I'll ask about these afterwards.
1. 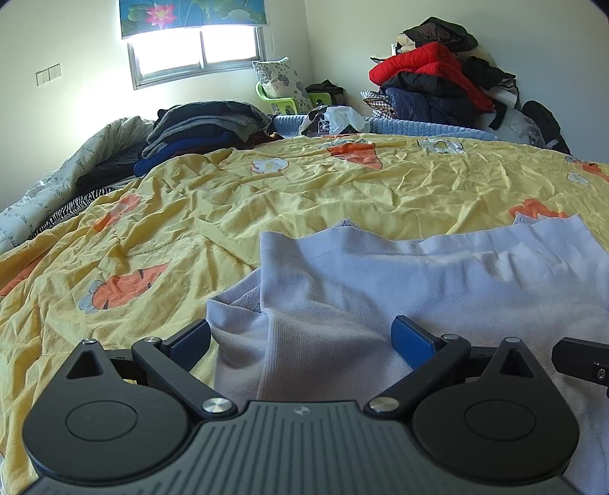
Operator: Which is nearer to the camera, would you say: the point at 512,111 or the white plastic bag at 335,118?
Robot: the white plastic bag at 335,118
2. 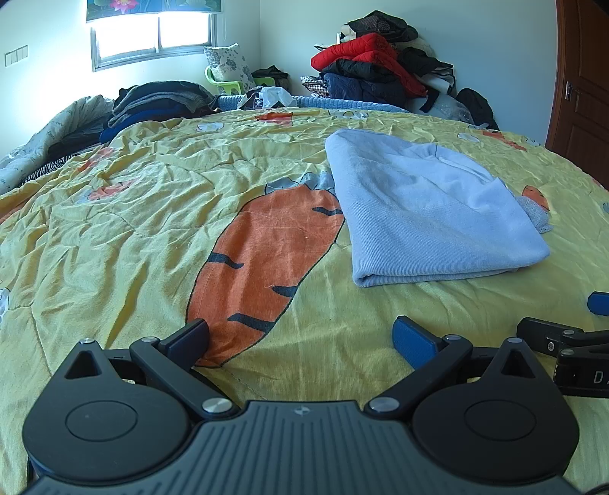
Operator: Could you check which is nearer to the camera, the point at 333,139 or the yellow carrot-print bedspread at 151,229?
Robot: the yellow carrot-print bedspread at 151,229
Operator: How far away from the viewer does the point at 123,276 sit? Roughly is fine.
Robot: about 18 cm
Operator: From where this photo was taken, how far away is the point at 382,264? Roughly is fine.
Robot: about 17 cm
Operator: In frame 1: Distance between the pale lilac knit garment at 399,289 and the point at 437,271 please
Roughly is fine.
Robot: about 3 cm
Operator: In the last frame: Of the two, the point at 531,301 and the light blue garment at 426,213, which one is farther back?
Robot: the light blue garment at 426,213
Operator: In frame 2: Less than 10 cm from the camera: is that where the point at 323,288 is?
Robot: nope
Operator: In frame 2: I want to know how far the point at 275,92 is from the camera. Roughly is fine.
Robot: about 80 cm
